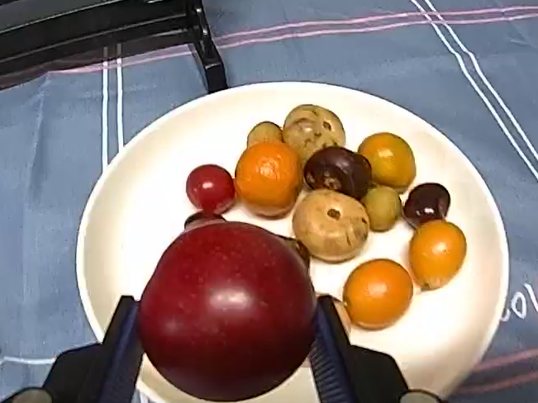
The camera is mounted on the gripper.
Width-wise, the dark red fruit at <230, 296> comes in at 3.7 cm.
